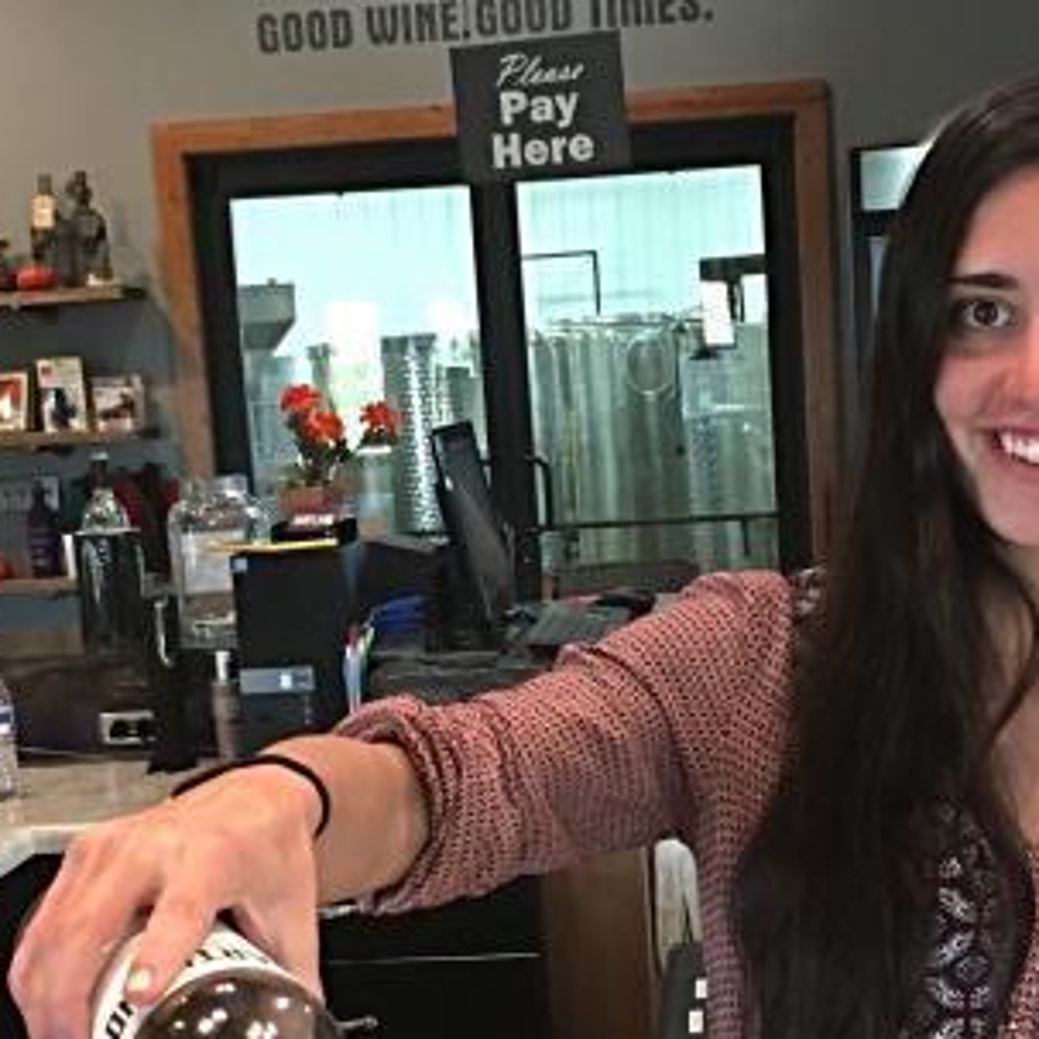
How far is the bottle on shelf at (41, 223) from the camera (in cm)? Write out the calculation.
Edges: (46, 174), (41, 267)
Real size ≈ 27.3 cm
Apparent size = sqrt((46 - 41)^2 + (267 - 174)^2) = 93 px
Focal length ≈ 2310 px
Depth = focal length * real size / apparent size = 2310 * 27.3 / 93 = 678.1 cm
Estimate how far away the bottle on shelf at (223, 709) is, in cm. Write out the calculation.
Edges: (221, 646), (227, 759)
Real size ≈ 17.6 cm
Apparent size = sqrt((227 - 221)^2 + (759 - 646)^2) = 113 px
Depth = focal length * real size / apparent size = 2310 * 17.6 / 113 = 359.8 cm
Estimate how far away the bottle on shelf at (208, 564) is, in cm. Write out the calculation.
Edges: (210, 479), (217, 652)
Real size ≈ 28.0 cm
Apparent size = sqrt((217 - 210)^2 + (652 - 479)^2) = 173 px
Depth = focal length * real size / apparent size = 2310 * 28.0 / 173 = 373.9 cm
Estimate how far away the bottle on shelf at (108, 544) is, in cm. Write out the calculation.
Edges: (98, 461), (119, 646)
Real size ≈ 31.6 cm
Apparent size = sqrt((119 - 98)^2 + (646 - 461)^2) = 186 px
Depth = focal length * real size / apparent size = 2310 * 31.6 / 186 = 392.5 cm
